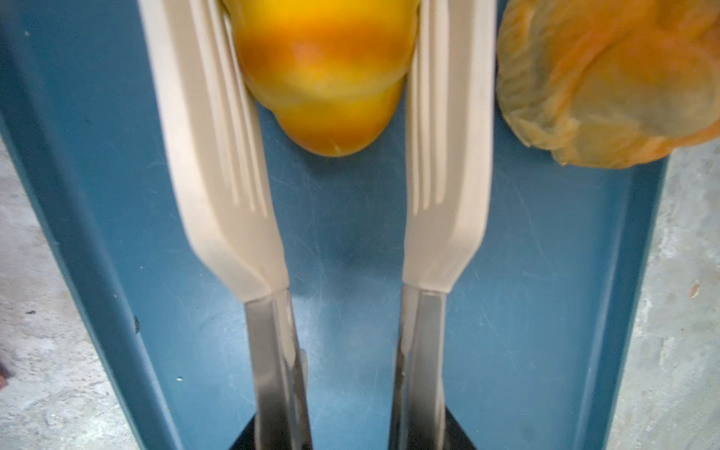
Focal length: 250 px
Seen from the camera, the spot at pixel <360, 414> lies at a depth of 14.8 cm.
From the lens, the spot at pixel <242, 388> is about 13.6 cm away.
Measured point to point, the spot at pixel <473, 431> and the spot at pixel <556, 305> are 9.1 cm apart.
